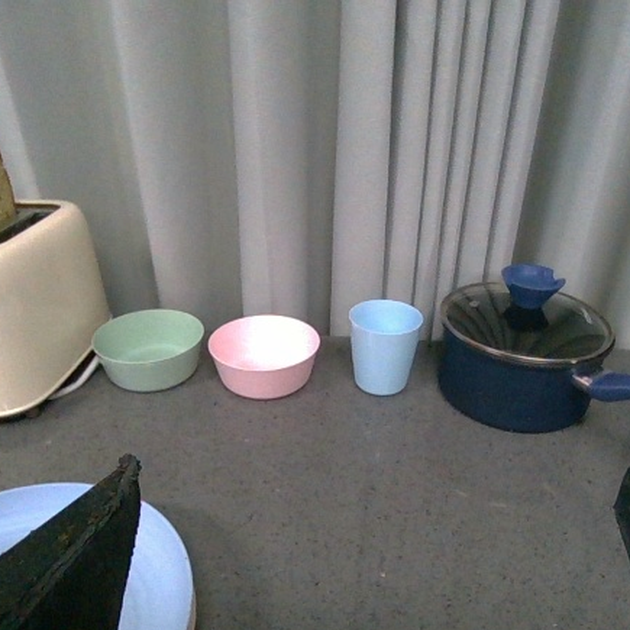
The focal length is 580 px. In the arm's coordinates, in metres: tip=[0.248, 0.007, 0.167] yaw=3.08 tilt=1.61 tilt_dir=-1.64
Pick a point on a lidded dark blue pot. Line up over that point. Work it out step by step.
Lidded dark blue pot: at (522, 355)
Going straight down, the gripper lands: below the image
Gap right in the image ≈ 0.161 m
Gap up in the image ≈ 0.373 m
Image right, in the arm's axes = (cos(yaw), sin(yaw)) = (cos(3.08), sin(3.08)) = (-0.998, 0.062)
Image up, in the arm's axes = (-sin(yaw), cos(yaw)) = (-0.062, -0.998)
Move = gap right × image right + gap up × image up = 0.161 × (-0.998, 0.062) + 0.373 × (-0.062, -0.998) = (-0.184, -0.362) m
New position = tip + move = (0.248, 0.007) + (-0.184, -0.362) = (0.064, -0.355) m
Length of the move = √((-0.184)² + (-0.362)²) = 0.406 m
Lined up already (within 0.02 m)? 0.406 ≥ 0.02, so no
